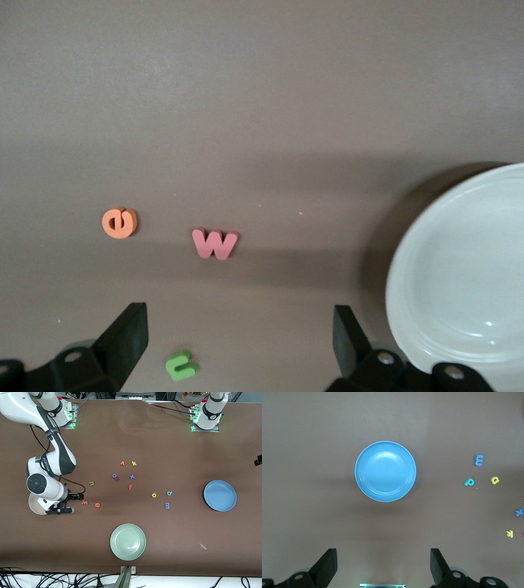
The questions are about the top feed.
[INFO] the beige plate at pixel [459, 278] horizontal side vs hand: right
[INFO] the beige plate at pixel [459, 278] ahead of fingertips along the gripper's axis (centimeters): 9.4
